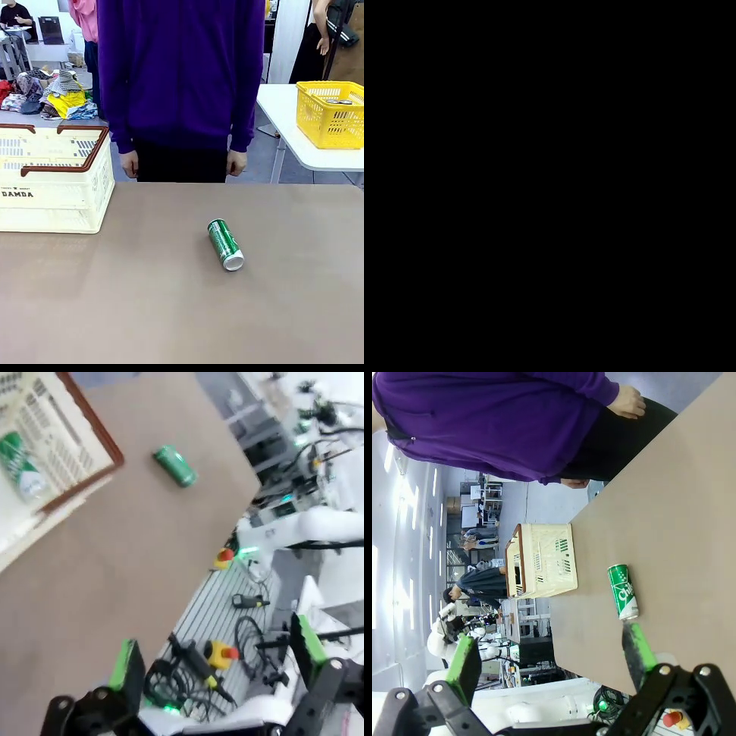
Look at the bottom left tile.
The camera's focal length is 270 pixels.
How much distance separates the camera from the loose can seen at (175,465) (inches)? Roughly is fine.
27 inches.

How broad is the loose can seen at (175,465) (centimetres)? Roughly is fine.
6 centimetres.

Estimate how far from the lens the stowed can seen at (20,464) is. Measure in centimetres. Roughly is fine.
37 centimetres.

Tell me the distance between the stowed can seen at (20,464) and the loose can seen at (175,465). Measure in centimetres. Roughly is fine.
41 centimetres.

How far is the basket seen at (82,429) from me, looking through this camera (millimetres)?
330 millimetres.

